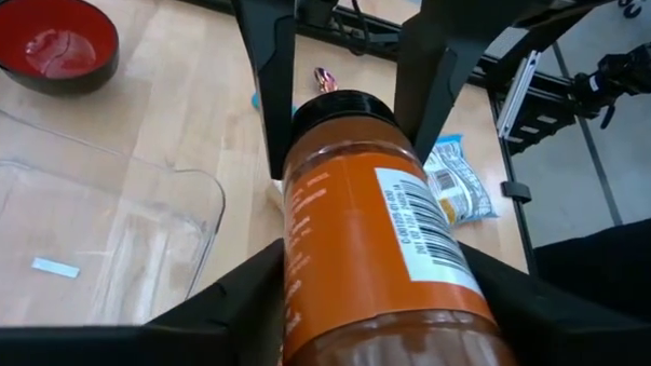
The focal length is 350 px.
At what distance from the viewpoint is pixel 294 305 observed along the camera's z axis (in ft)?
0.232

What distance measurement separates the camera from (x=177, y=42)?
0.479 metres

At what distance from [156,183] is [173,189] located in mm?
20

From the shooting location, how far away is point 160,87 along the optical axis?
0.443 m

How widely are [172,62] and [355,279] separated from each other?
19.07 inches

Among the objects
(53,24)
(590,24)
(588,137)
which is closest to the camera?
(53,24)

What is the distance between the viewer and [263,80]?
0.106m

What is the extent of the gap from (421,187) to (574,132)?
2.645 meters

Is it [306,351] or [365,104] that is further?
[365,104]

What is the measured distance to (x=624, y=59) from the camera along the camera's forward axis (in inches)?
26.22

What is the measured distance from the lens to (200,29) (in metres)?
0.501

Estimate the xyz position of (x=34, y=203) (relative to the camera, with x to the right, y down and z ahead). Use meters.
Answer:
(-0.289, 0.020, 0.345)

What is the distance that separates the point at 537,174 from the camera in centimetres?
190.7

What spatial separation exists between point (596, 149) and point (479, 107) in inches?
83.73

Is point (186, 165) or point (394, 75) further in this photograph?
point (394, 75)

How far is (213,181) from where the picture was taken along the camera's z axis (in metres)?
0.416

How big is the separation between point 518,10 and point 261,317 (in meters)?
0.115

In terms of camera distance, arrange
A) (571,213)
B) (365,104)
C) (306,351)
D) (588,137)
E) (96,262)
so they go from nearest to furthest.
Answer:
(306,351)
(365,104)
(96,262)
(571,213)
(588,137)

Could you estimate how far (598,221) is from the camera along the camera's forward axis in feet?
6.309

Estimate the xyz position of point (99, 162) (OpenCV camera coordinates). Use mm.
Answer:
(-246, -22, 381)

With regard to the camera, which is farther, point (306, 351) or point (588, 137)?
point (588, 137)

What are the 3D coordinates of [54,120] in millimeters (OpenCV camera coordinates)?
(-297, -69, 383)

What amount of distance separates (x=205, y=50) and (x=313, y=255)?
1.610ft
